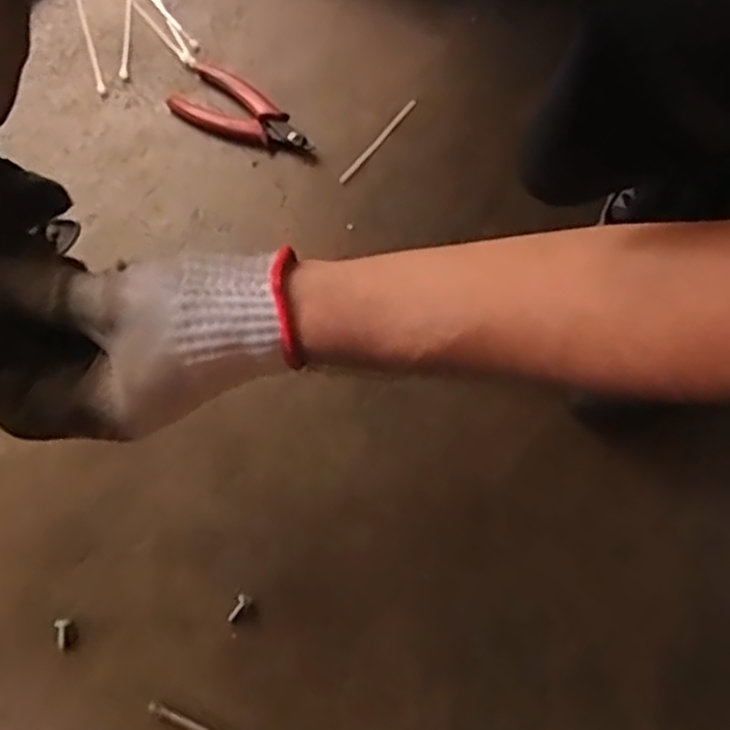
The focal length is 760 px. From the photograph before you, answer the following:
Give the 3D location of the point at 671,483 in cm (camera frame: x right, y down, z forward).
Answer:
(18.7, 7.2, 46.2)

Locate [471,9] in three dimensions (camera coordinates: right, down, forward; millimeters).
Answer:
(90, -301, 633)

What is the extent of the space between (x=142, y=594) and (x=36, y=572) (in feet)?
0.221

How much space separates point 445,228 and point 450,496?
0.647 ft

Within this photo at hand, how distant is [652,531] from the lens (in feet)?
1.493

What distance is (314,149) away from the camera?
577mm

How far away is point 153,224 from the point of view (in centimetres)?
56.0

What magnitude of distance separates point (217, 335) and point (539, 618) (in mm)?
265

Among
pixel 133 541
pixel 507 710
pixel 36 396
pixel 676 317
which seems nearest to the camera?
pixel 676 317

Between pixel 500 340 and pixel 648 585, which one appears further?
pixel 648 585

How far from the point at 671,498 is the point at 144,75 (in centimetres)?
51.0

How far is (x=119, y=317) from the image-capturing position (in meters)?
0.303

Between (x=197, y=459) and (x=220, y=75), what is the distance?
12.50 inches

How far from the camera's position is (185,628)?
0.452m

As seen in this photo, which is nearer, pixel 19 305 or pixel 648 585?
pixel 19 305

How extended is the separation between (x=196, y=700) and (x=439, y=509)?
177mm

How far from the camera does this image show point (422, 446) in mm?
479

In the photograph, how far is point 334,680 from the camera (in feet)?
1.440

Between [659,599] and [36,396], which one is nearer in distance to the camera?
[36,396]

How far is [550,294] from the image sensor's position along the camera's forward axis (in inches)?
11.85

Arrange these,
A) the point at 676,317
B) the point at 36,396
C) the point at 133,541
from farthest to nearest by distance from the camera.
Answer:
the point at 133,541 → the point at 36,396 → the point at 676,317

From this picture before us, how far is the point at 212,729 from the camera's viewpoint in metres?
0.429

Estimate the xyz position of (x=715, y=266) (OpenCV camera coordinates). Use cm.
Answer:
(13.5, -3.8, 28.8)
